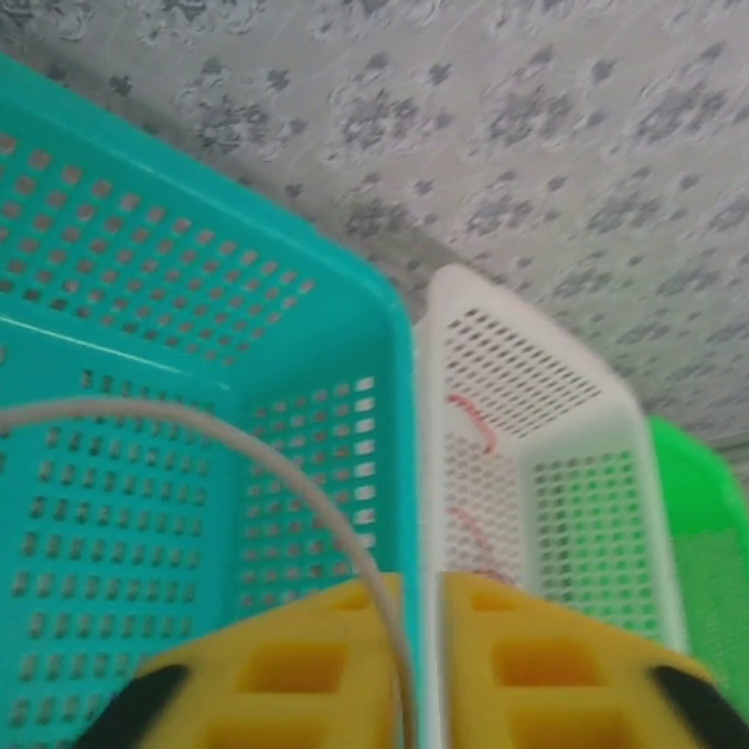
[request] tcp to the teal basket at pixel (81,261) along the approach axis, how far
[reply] Approximately 17.6 centimeters
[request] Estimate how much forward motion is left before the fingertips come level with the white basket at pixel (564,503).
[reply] Approximately 32.9 centimeters
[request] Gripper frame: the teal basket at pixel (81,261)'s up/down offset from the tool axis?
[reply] Up by 0.6 centimeters
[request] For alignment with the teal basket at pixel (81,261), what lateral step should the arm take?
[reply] Left by 13.9 centimeters
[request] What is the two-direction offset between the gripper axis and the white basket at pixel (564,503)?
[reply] Right by 11.7 centimeters; down by 23.0 centimeters
